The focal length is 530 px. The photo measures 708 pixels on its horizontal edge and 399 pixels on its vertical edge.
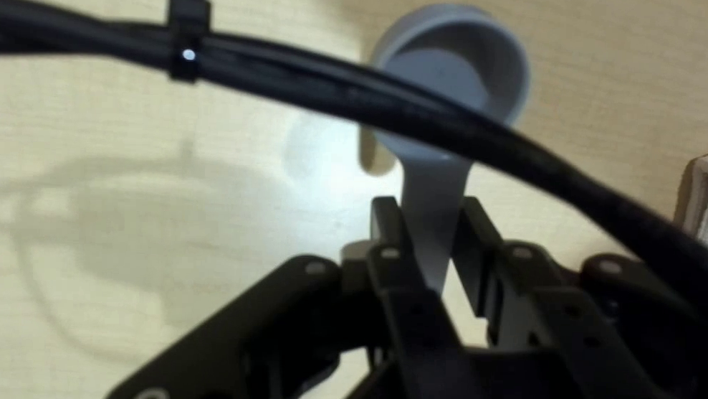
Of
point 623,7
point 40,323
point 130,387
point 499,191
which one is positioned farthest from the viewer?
point 40,323

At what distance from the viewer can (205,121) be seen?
0.804 feet

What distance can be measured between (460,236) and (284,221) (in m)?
0.134

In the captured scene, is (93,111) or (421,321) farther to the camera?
(93,111)

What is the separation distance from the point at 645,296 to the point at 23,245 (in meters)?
0.288

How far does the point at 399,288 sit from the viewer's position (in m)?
0.108

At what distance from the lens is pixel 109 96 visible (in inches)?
9.26

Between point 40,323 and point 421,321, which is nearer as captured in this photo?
point 421,321

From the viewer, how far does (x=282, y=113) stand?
9.67 inches

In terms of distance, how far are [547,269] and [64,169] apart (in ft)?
0.753

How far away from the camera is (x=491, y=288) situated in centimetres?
13.8

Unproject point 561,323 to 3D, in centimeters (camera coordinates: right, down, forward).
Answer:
(3.8, 2.3, 9.8)

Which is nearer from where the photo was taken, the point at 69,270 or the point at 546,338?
the point at 546,338

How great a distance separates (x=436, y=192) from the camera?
0.160 meters

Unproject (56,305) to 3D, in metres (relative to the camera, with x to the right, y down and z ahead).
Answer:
(-0.172, 0.061, 0.300)

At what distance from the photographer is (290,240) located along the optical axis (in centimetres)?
28.5

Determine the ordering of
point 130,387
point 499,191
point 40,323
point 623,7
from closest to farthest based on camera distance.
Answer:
point 130,387 < point 623,7 < point 499,191 < point 40,323

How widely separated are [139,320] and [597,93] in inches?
10.90

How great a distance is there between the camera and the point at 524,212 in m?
0.285

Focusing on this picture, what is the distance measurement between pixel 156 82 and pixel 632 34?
21.4cm

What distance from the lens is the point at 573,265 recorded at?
30.7 cm

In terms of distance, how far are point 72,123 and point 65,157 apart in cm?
1.9

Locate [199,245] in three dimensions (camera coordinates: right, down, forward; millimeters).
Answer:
(-84, 25, 283)
